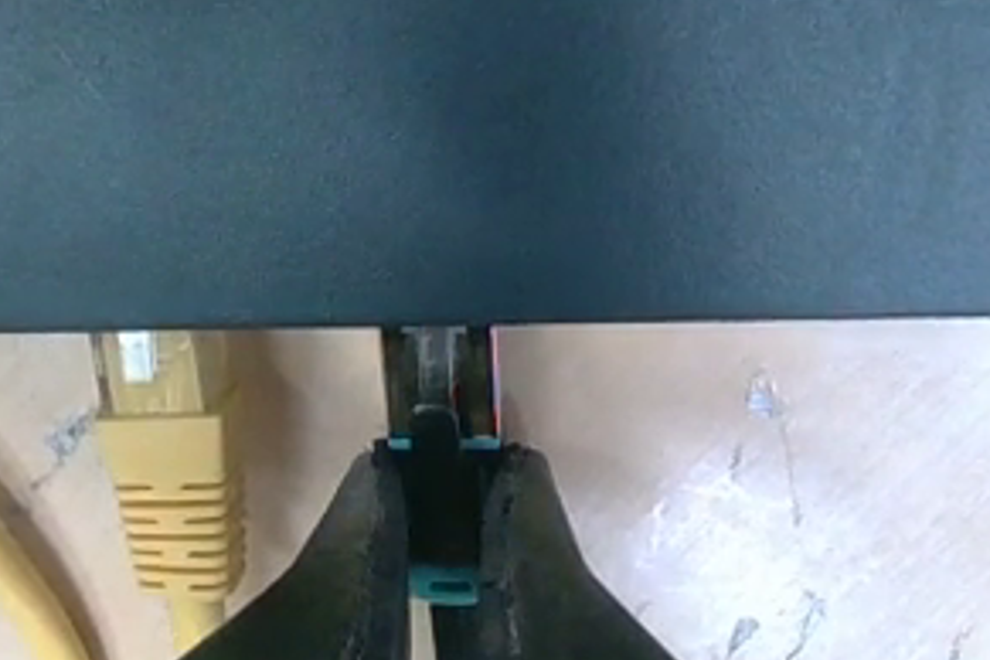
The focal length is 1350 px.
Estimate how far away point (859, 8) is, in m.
0.106
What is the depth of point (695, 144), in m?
0.112
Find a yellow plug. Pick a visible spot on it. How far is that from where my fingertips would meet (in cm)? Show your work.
Where the fingertips would meet: pixel (459, 480), depth ≈ 14.9 cm
Yellow plug: pixel (165, 379), depth ≈ 13.3 cm
Ahead = object depth - fingertip depth = 13.3 - 14.9 = -1.6 cm
Right of the fingertips ≈ -2.9 cm
Down from the fingertips ≈ -1.2 cm
Straight-line distance = √(ahead² + right² + down²) = √((-1.6)² + (-2.9)² + (-1.2)²) = 3.5 cm
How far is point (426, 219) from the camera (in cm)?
11.4
